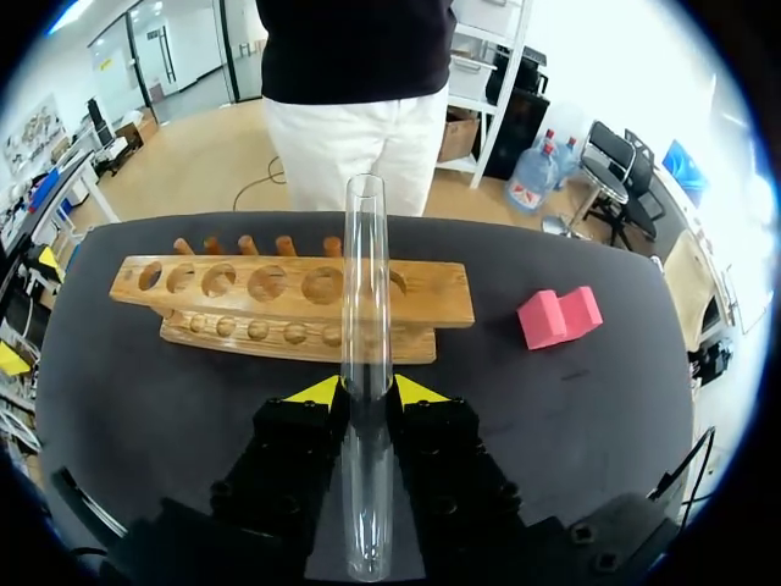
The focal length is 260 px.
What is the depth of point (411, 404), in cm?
8.1
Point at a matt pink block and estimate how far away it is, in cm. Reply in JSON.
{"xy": [552, 320], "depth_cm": 17.3}
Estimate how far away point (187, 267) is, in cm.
12.7
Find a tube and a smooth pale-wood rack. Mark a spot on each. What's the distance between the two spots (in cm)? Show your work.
Tube: at (367, 363), depth ≈ 9.8 cm
Smooth pale-wood rack: at (253, 304), depth ≈ 11.6 cm
Gap in the image plane ≈ 6.1 cm
Depth gap = 11.6 - 9.8 = 1.8 cm
Straight-line distance = sqrt(gap in the image plane^2 + depth gap^2) = sqrt(6.1^2 + 1.8^2) = 6.4 cm
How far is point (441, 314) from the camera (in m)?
0.12
